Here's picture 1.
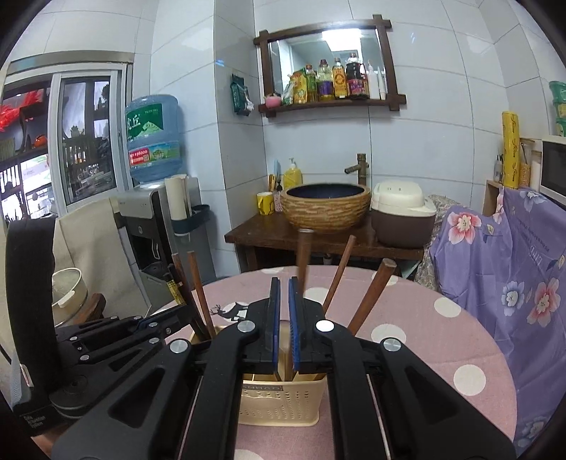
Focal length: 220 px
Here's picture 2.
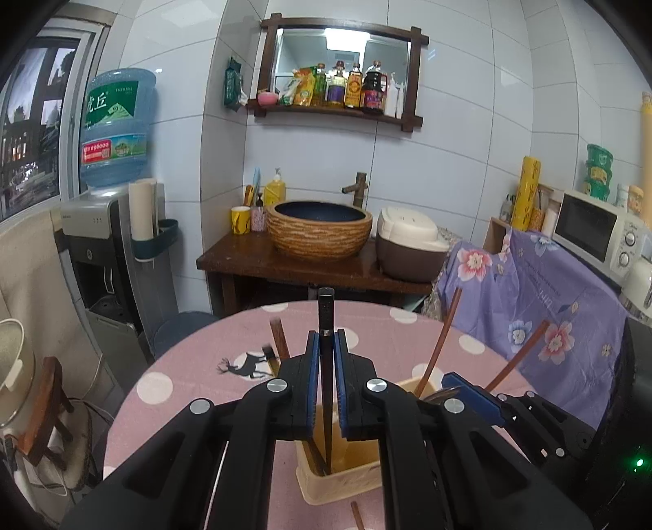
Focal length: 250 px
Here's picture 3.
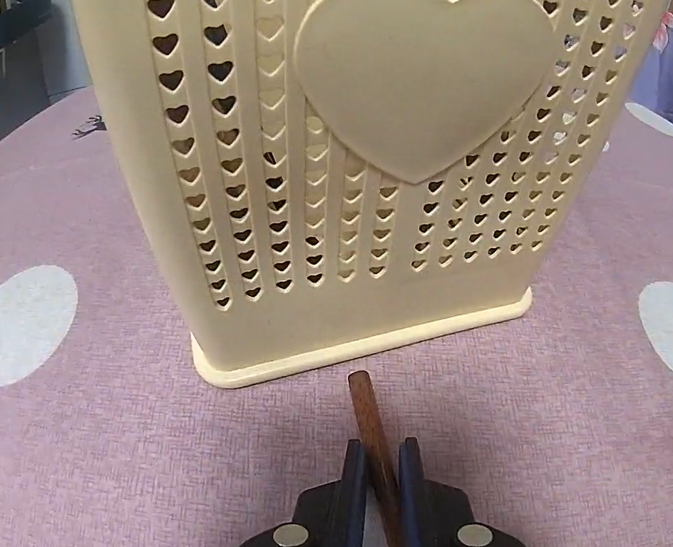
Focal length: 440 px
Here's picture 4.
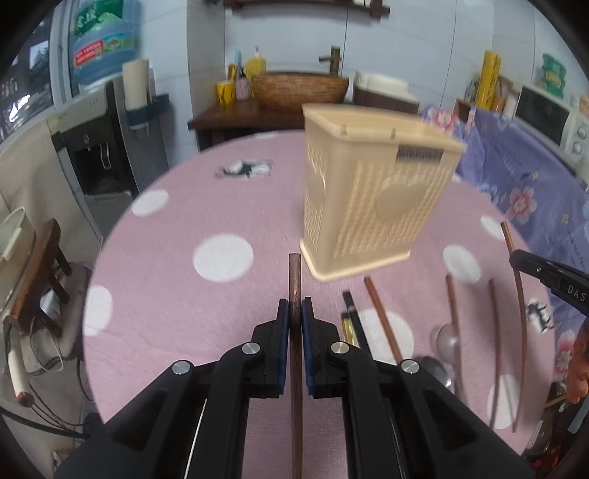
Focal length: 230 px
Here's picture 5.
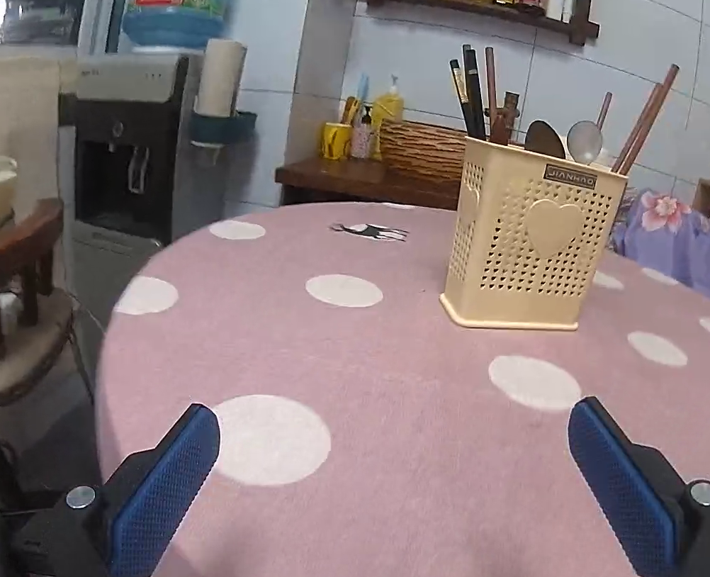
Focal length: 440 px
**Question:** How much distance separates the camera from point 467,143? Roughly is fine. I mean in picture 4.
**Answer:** around 612 millimetres

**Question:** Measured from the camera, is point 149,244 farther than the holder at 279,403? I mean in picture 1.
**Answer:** yes

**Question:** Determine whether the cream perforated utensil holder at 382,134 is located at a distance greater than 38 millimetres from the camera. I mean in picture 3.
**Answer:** yes

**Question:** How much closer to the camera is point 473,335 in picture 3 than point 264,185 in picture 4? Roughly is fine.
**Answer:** 194 millimetres

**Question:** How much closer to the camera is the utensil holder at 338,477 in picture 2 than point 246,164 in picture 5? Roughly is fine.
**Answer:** 944 millimetres

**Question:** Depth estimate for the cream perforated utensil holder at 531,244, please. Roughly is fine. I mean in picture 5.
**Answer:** around 335 millimetres

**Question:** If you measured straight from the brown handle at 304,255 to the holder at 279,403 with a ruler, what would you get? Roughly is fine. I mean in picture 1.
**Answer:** around 164 millimetres

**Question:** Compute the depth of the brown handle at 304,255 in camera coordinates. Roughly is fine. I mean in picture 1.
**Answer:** around 145 millimetres

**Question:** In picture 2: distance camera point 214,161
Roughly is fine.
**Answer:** around 770 millimetres

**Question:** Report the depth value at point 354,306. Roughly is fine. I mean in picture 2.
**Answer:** around 610 millimetres

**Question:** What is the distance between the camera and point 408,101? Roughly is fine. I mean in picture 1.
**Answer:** around 809 millimetres

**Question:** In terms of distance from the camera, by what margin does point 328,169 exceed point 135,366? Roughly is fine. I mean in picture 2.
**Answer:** around 351 millimetres

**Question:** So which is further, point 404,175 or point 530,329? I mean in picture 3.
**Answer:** point 530,329

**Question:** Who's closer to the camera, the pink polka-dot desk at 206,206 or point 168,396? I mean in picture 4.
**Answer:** point 168,396

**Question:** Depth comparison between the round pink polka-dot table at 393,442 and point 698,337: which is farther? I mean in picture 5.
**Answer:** point 698,337

